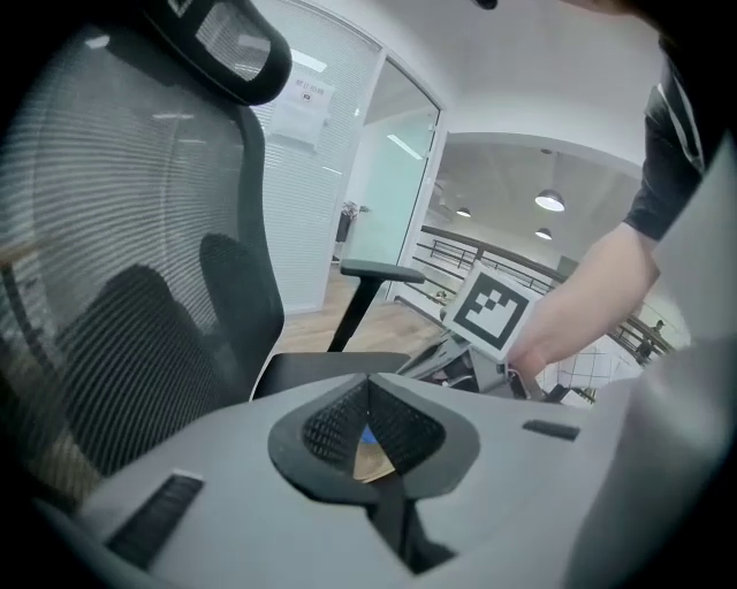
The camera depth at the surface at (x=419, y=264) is 2.057 m.
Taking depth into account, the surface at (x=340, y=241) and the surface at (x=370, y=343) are 1.869 m apart.
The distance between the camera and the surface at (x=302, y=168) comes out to 0.898 m.
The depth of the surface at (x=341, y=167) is 1.036 m.
